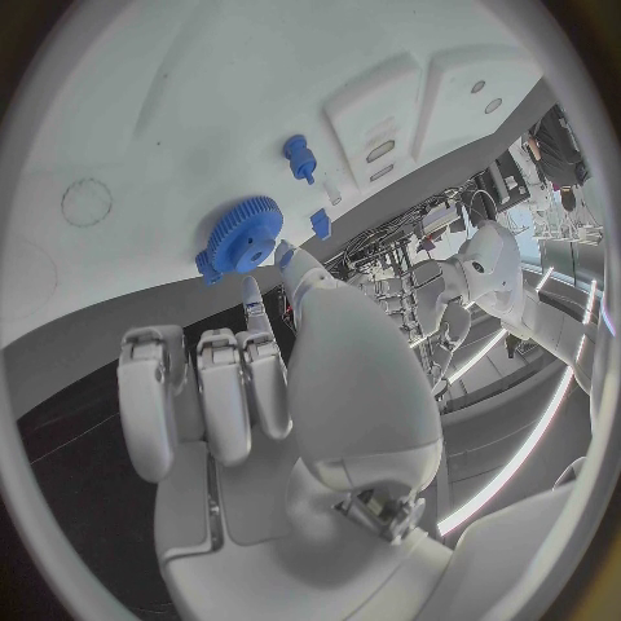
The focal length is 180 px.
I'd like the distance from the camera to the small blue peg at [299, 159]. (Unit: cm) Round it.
The depth is 8 cm.
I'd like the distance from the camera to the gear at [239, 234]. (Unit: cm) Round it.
The depth is 11 cm.
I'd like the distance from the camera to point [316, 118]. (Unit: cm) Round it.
The depth is 7 cm.
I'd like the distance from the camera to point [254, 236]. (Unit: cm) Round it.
The depth is 11 cm.
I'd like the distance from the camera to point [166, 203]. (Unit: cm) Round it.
The depth is 6 cm.
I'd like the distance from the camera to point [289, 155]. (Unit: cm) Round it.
The depth is 8 cm.
